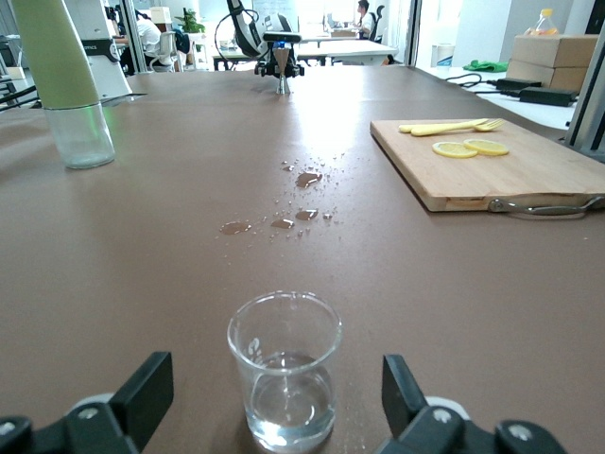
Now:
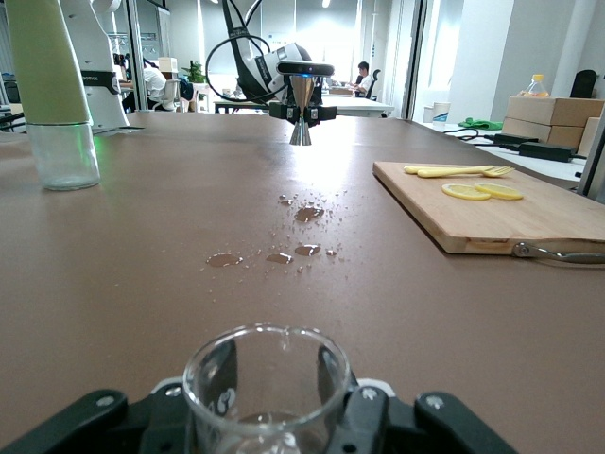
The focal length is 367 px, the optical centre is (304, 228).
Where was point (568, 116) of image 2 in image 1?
[572, 57]
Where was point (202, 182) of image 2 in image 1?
[209, 151]
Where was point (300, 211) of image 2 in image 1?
[300, 177]
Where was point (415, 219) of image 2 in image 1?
[405, 179]
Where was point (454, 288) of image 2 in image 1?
[431, 244]
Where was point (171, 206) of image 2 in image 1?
[183, 179]
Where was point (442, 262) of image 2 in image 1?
[425, 220]
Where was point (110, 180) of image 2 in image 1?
[123, 154]
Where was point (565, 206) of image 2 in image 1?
[547, 160]
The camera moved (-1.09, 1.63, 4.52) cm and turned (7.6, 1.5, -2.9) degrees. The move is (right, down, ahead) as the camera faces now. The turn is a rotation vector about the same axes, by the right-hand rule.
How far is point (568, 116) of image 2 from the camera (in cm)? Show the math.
Same point in image 1: (572, 57)
Lens distortion: small
Without the rotation = (572, 57) rotated by (-7.6, -1.5, 2.9) degrees = (552, 128)
Shift in x = 552 − 568 = -16 px
Pixels from centre = 552 − 304 = 248 px
Depth = (focal length × move right − pixels from centre × move ahead) ÷ shift = (367 × (-1.09) − 248 × 4.52) ÷ (-16) = (-400.03 − 1120.96) ÷ (-16) = -1520.99 ÷ (-16) = 95.1 cm
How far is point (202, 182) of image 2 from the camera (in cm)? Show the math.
Same point in image 1: (209, 151)
Lens distortion: small
Without the rotation = (209, 151) rotated by (-7.6, -1.5, 2.9) degrees = (203, 196)
Shift in y = 196 − 182 = 14 px
Pixels from centre = 196 − 228 = -32 px
Depth = (focal length × move down − pixels from centre × move ahead) ÷ shift = (367 × 1.63 − (-32) × 4.52) ÷ 14 = (598.21 − (-144.64)) ÷ 14 = 742.85 ÷ 14 = 53.1 cm
